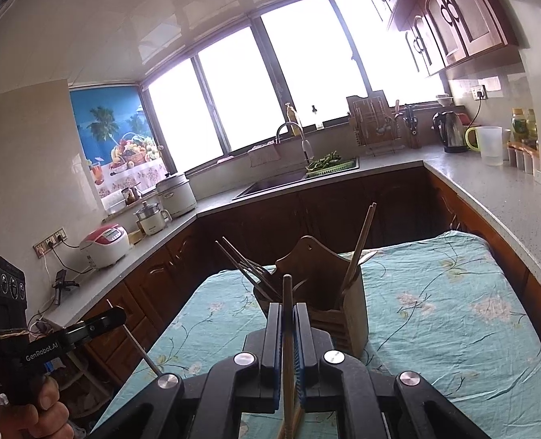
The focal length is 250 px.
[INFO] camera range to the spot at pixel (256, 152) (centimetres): 183
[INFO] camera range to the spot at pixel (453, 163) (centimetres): 81
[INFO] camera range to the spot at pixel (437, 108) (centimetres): 127
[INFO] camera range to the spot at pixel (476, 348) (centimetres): 21
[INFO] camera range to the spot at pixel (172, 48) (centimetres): 170
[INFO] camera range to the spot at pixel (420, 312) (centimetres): 32
